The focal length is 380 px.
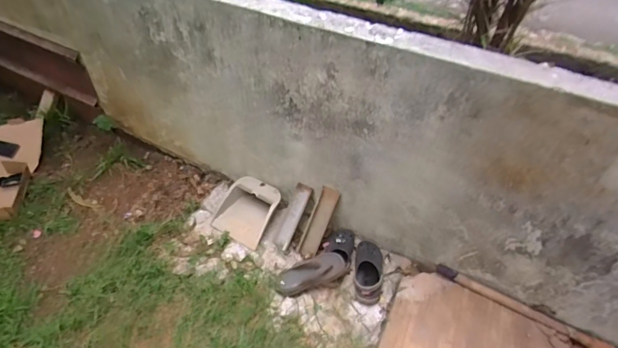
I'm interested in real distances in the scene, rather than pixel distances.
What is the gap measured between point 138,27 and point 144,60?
137 mm

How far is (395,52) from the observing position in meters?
1.015

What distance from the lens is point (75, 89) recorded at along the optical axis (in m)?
1.850

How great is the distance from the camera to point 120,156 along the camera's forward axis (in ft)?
6.235

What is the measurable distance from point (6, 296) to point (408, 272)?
1.513 meters

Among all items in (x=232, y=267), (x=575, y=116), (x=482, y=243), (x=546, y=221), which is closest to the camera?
(x=575, y=116)

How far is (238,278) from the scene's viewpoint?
4.734ft

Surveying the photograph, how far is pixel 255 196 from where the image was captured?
1651 mm

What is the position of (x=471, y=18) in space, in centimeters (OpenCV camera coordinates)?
(92.3, -88.4, 216.0)

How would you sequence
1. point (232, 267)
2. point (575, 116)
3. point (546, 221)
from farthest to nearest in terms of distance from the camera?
point (232, 267)
point (546, 221)
point (575, 116)

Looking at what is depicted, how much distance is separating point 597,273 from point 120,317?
1561 millimetres

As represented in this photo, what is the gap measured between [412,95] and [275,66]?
443 mm

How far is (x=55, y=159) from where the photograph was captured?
1914 millimetres

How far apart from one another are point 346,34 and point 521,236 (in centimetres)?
82.2

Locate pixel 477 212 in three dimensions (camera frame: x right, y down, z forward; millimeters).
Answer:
(538, 124, 1216)

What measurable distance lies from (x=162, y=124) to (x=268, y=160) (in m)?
0.587

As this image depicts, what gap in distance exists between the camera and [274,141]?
146.6cm

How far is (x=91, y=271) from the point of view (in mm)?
1490

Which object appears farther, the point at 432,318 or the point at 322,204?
the point at 322,204

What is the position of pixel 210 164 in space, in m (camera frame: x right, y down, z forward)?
(-0.466, -0.047, 1.808)

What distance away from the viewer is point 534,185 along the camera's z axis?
3.508 feet

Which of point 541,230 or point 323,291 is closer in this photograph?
point 541,230

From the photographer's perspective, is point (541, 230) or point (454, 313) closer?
point (541, 230)
